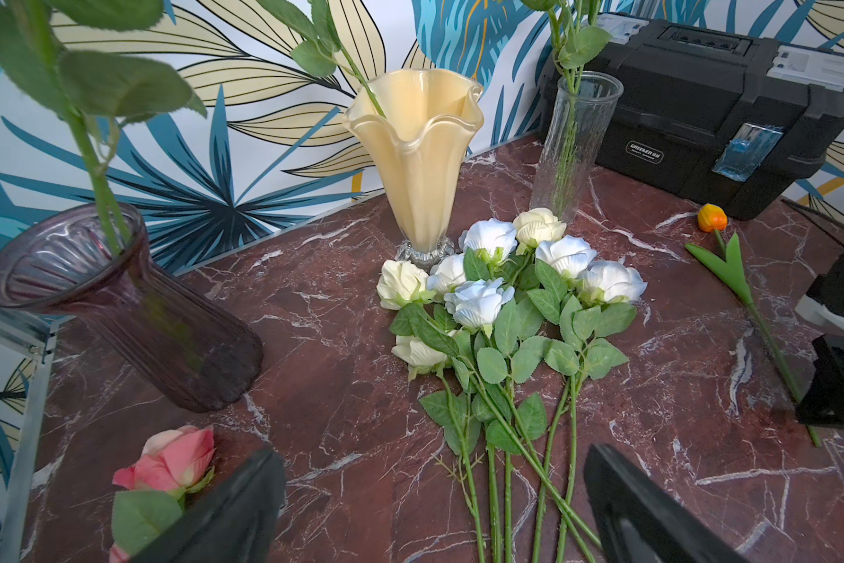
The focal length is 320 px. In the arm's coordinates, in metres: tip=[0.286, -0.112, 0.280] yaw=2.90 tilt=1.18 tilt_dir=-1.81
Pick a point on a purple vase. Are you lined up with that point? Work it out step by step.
Purple vase: pixel (186, 344)
Going straight down, the gripper lands at: (436, 533)
Error right in the picture ≈ -0.237 m
Error up in the picture ≈ 0.130 m
Picture right, in the arm's axes = (cos(yaw), sin(yaw)) = (cos(2.90), sin(2.90)) = (-0.971, 0.239)
Picture up, in the arm's axes = (-sin(yaw), cos(yaw)) = (-0.239, -0.971)
Move = error right × picture right + error up × picture up = -0.237 × (-0.971, 0.239) + 0.130 × (-0.239, -0.971) = (0.199, -0.183) m
Target = tip + move = (0.286, -0.112) + (0.199, -0.183) = (0.485, -0.295) m
Distance to move = √(0.199² + (-0.183)²) = 0.270 m
Lined up (within 0.02 m)? 0.270 ≥ 0.02, so no
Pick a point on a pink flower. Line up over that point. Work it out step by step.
Pink flower: pixel (171, 467)
Going straight down, the gripper lands at: (436, 533)
Error right in the picture ≈ -0.249 m
Error up in the picture ≈ 0.046 m
Picture right, in the arm's axes = (cos(yaw), sin(yaw)) = (cos(2.90), sin(2.90)) = (-0.971, 0.239)
Picture up, in the arm's axes = (-sin(yaw), cos(yaw)) = (-0.239, -0.971)
Move = error right × picture right + error up × picture up = -0.249 × (-0.971, 0.239) + 0.046 × (-0.239, -0.971) = (0.231, -0.104) m
Target = tip + move = (0.286, -0.112) + (0.231, -0.104) = (0.517, -0.216) m
Distance to move = √(0.231² + (-0.104)²) = 0.253 m
Lined up already (within 0.02 m)? 0.253 ≥ 0.02, so no
